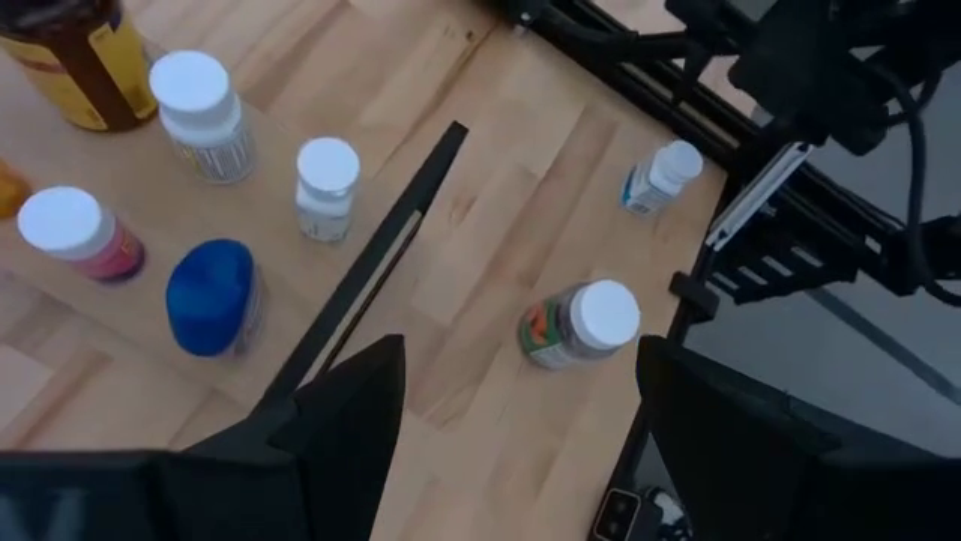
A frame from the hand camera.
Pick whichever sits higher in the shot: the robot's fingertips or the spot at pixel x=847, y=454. the robot's fingertips
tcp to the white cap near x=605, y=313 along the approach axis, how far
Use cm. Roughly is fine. 23 centimeters
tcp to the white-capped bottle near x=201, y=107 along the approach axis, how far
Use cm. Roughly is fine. 21 centimeters
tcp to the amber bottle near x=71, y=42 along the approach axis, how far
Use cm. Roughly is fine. 21 centimeters
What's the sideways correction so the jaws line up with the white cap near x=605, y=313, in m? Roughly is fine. right: 0.08 meters
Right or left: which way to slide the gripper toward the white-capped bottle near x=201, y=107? left
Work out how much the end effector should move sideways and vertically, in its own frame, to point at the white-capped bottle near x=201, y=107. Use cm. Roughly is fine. left: 18 centimeters and up: 5 centimeters
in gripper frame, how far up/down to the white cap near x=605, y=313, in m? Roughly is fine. down: 0.09 meters
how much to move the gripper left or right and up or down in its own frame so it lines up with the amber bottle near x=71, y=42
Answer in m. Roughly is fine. left: 0.25 meters and up: 0.09 meters
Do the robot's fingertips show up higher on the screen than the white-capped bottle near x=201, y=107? no
